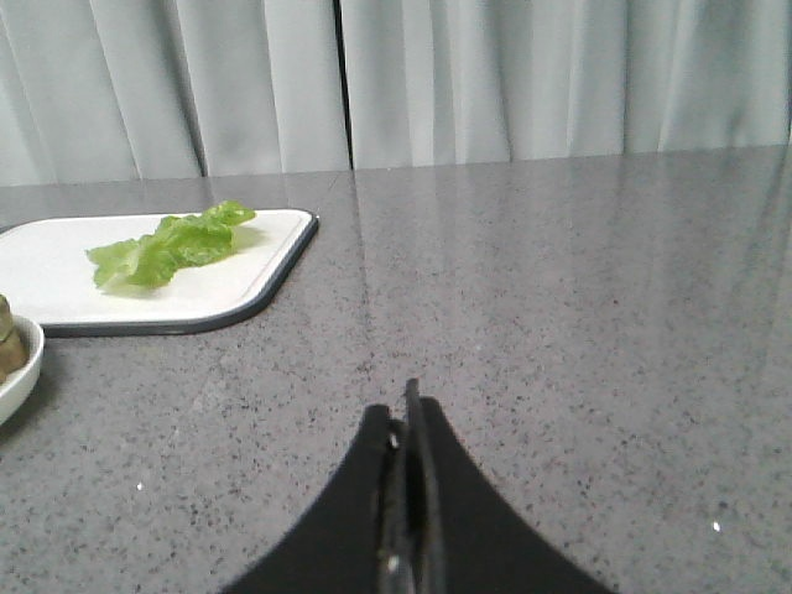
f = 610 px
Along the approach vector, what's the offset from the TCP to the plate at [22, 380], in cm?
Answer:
17.2 cm
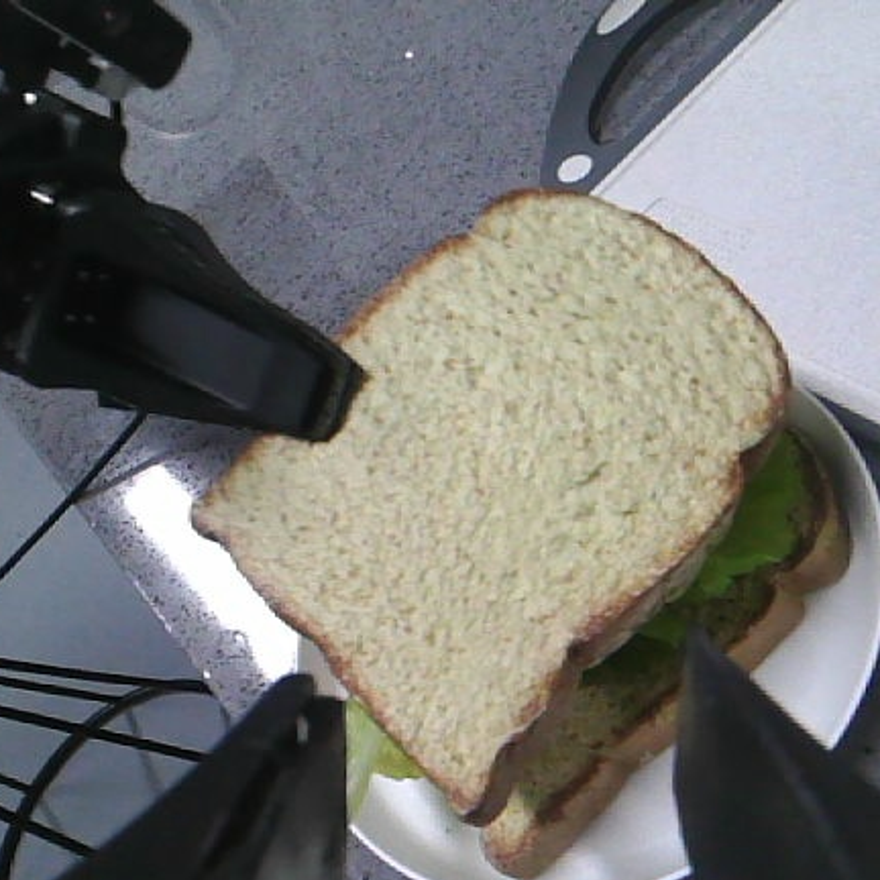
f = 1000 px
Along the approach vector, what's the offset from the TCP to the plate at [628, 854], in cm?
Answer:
10.6 cm
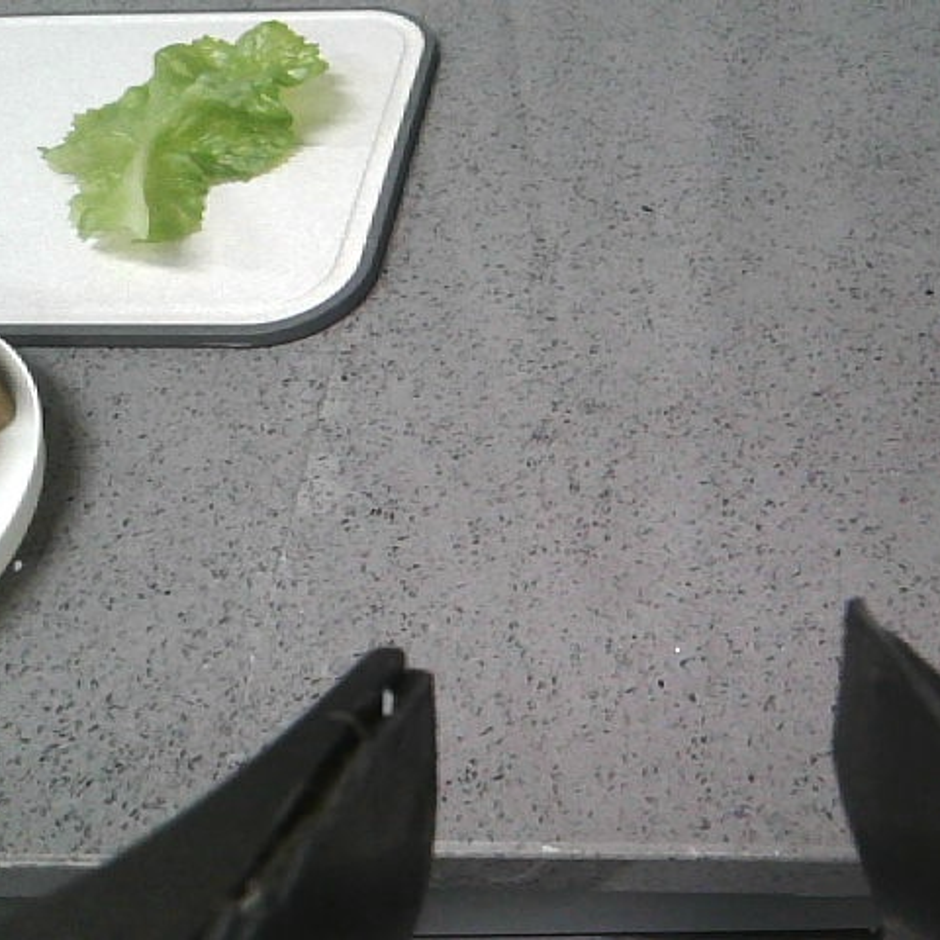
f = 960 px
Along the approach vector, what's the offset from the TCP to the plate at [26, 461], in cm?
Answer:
21.1 cm
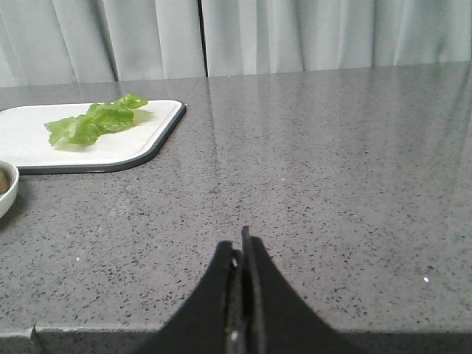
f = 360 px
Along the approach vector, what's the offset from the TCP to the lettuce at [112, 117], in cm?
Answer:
37.3 cm
